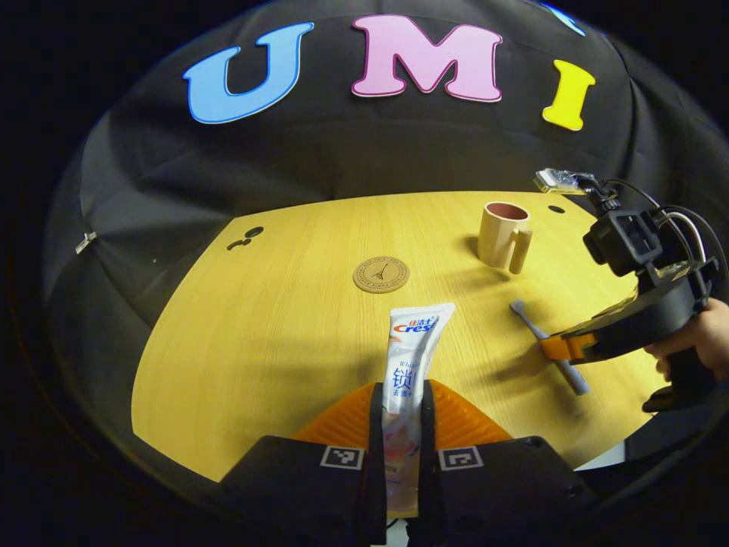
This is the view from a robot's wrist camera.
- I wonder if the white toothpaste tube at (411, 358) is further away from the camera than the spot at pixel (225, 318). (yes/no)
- No
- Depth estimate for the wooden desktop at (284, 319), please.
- 33.7 cm
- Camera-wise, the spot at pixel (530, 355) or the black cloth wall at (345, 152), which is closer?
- The spot at pixel (530, 355)
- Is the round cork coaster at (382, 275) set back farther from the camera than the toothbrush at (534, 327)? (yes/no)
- Yes
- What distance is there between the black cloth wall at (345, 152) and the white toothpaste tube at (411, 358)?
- 56.6 cm
